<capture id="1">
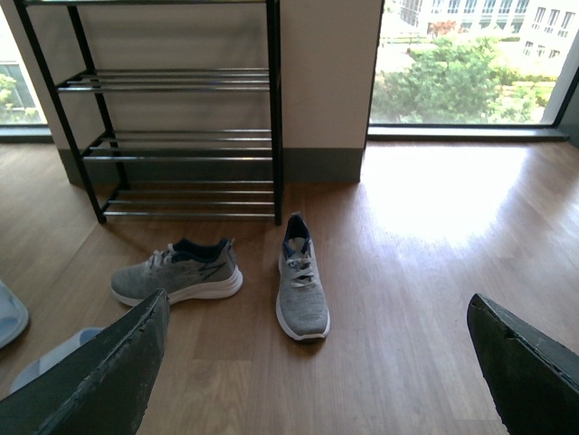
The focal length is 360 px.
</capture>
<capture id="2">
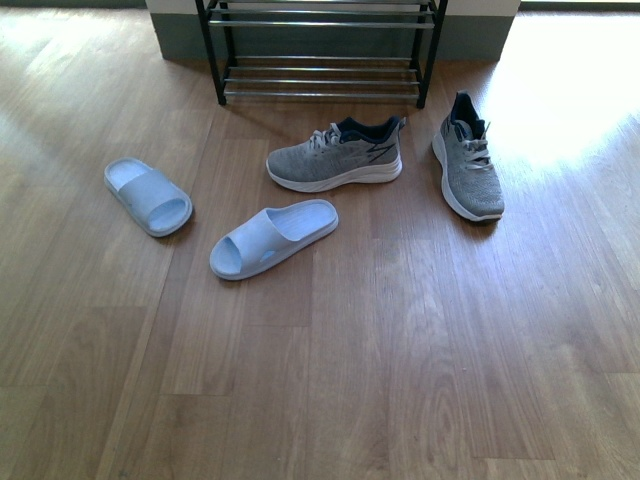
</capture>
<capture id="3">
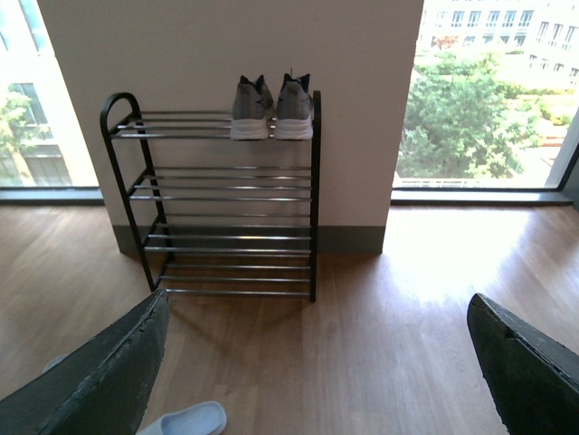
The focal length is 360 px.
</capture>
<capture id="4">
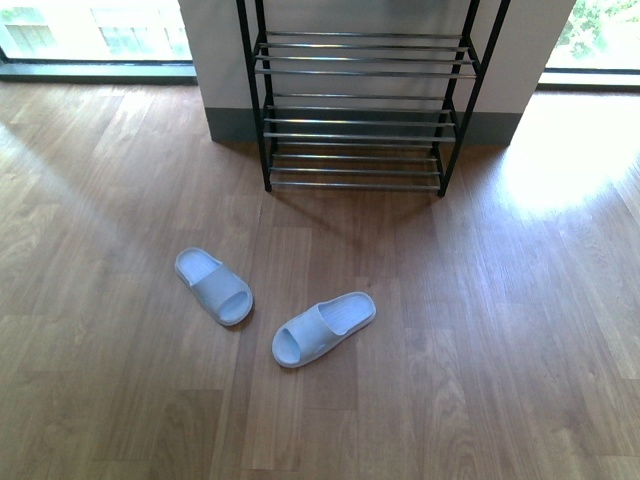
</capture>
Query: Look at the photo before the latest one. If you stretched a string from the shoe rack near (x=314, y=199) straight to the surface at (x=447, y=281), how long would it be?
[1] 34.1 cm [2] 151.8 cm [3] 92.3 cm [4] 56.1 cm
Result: 4
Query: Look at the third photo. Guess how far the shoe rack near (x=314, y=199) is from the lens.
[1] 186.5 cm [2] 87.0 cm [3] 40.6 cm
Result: 2
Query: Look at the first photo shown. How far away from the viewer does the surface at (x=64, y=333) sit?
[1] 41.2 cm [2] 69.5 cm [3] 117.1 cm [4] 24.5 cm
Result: 2
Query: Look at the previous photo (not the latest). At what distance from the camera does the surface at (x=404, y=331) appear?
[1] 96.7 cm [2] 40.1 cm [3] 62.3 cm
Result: 1
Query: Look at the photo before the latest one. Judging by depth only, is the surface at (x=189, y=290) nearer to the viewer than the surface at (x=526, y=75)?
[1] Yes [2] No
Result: 1
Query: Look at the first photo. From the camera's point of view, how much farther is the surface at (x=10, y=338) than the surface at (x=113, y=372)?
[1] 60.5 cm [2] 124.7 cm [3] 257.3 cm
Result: 1
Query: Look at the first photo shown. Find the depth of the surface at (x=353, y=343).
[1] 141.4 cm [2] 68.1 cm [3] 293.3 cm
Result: 2
